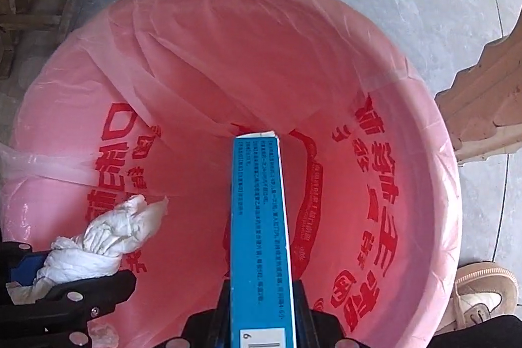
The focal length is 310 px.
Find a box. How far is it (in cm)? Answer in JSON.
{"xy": [261, 275], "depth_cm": 8.9}
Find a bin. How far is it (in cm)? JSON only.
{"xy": [358, 51], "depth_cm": 11.2}
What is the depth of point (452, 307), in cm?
28.0
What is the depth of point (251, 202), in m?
0.102
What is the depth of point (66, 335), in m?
0.081
